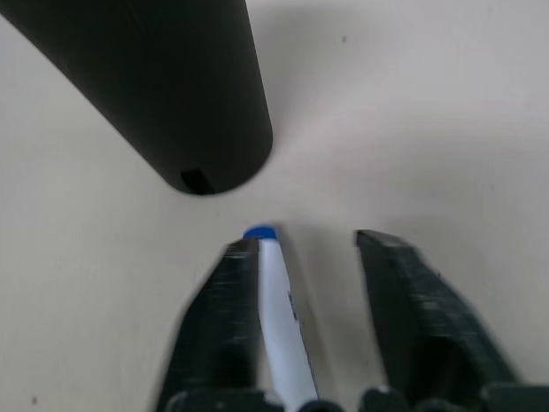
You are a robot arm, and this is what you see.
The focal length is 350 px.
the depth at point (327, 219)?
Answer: 14.1 centimetres
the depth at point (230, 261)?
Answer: 8.0 centimetres
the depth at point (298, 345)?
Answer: 11.5 centimetres
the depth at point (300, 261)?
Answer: 13.3 centimetres
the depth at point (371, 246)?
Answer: 9.3 centimetres
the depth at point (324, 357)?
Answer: 11.4 centimetres
